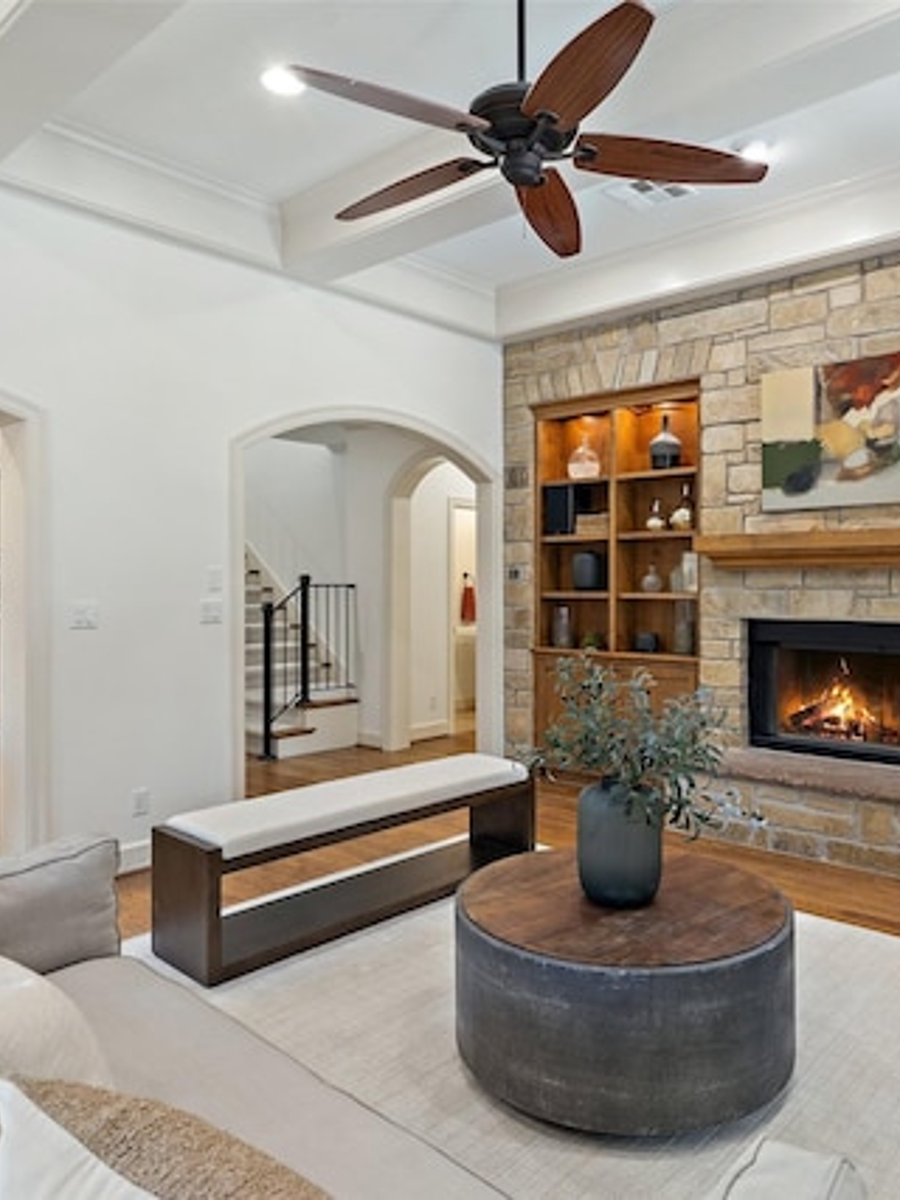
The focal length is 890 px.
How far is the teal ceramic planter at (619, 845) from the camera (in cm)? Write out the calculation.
Opposite edges: (617, 784), (617, 909)
Actual size ~ 36.4 cm
Size in the image = 909 - 784 = 125 px
Depth = focal length * actual size / size in the image = 890 * 36.4 / 125 = 259.2 cm
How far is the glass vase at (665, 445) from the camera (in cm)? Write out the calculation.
Opposite edges: (665, 414), (665, 469)
Actual size ~ 36.6 cm
Size in the image = 469 - 414 = 55 px
Depth = focal length * actual size / size in the image = 890 * 36.6 / 55 = 592.3 cm
